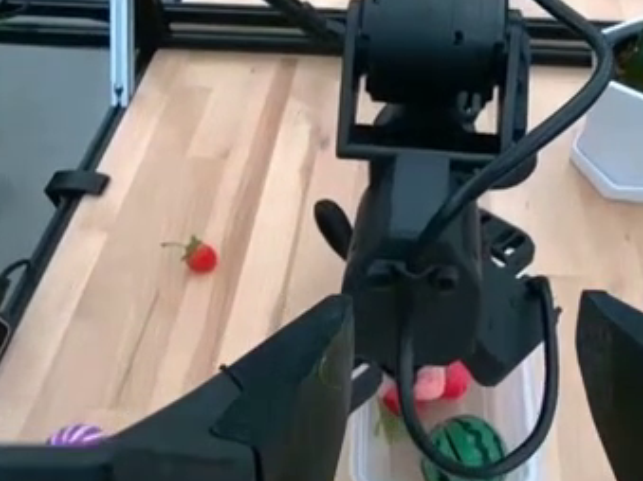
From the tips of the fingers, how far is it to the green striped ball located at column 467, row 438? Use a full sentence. The distance separating the green striped ball located at column 467, row 438 from the fingertips is 341mm.
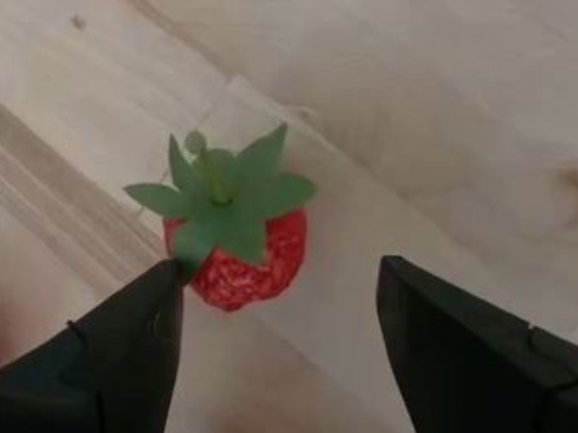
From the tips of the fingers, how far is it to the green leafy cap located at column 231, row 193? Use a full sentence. The distance separating the green leafy cap located at column 231, row 193 from the fingertips is 21mm.
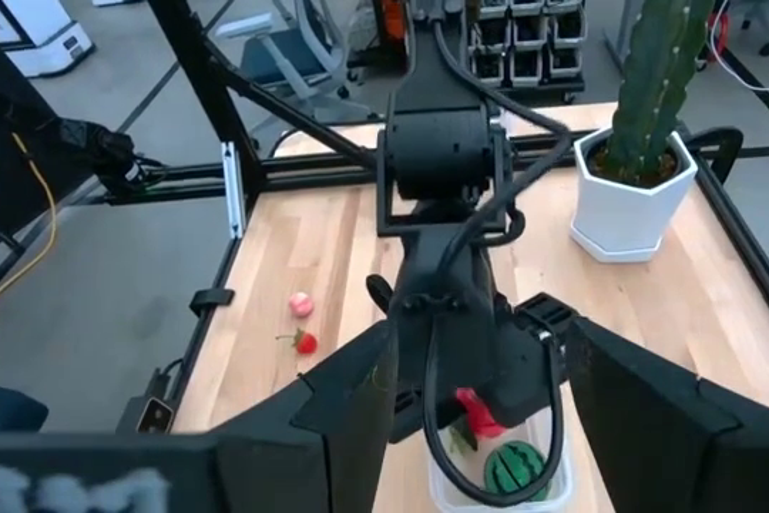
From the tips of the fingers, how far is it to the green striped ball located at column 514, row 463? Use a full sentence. The distance separating the green striped ball located at column 514, row 463 from the fingertips is 350mm.
